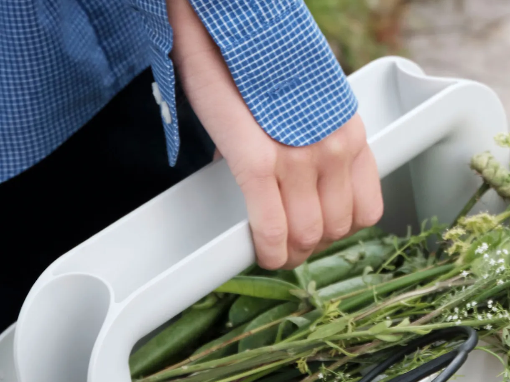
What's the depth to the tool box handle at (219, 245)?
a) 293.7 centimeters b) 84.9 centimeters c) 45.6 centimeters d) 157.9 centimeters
b)
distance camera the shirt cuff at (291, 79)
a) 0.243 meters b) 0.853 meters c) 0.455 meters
b)
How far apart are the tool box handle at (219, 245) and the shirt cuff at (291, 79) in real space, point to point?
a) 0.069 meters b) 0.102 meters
b)
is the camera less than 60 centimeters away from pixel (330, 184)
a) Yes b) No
b)
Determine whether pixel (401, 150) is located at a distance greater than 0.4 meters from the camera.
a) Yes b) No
a)
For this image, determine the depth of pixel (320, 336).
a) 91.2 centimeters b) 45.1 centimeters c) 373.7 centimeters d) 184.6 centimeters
a)
